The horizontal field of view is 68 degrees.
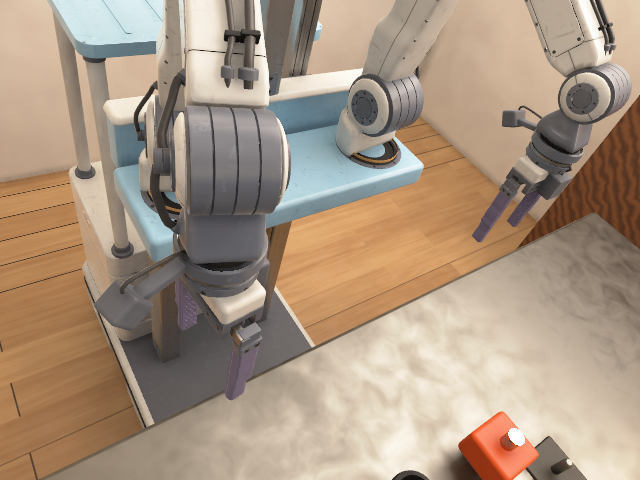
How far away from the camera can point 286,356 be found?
4.968ft

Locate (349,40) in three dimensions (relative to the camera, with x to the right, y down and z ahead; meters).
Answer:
(0.156, -1.054, 2.513)

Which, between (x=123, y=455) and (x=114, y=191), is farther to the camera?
(x=114, y=191)

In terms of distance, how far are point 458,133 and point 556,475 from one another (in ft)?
7.93

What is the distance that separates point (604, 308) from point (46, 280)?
1.79 meters

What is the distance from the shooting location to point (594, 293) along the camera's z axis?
3.838 ft

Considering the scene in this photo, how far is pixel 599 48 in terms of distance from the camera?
0.56 m

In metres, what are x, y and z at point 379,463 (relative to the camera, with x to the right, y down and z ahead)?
(0.097, 0.365, 0.776)

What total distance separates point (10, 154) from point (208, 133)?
6.824 ft

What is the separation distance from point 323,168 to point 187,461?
0.52m

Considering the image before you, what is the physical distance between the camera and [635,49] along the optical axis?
6.729 ft

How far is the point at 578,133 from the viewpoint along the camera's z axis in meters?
0.61

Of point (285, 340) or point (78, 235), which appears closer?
point (285, 340)

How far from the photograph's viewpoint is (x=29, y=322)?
162.9 centimetres

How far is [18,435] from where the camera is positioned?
1395mm

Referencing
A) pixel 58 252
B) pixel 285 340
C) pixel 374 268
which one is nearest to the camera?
pixel 285 340

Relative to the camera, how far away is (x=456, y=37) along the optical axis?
9.063ft

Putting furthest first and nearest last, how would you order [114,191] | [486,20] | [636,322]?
1. [486,20]
2. [636,322]
3. [114,191]

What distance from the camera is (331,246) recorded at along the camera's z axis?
218.6cm

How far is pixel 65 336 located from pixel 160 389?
1.652 feet

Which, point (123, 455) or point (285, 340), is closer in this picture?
point (123, 455)

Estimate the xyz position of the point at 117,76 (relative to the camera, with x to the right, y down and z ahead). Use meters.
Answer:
(-0.833, -0.672, 1.954)

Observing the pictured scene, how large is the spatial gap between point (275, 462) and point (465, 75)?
2597 mm
